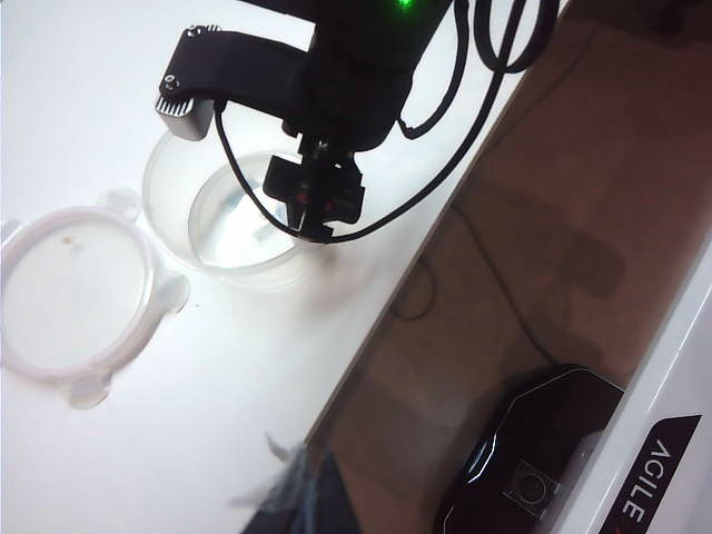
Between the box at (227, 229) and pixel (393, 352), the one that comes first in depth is the box at (227, 229).
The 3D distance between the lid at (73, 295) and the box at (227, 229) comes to 14.6 cm.
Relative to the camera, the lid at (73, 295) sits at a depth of 45.2 cm.
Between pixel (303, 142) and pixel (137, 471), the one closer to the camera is pixel (303, 142).
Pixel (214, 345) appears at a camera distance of 43.1 cm.
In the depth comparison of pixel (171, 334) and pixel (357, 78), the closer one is pixel (357, 78).
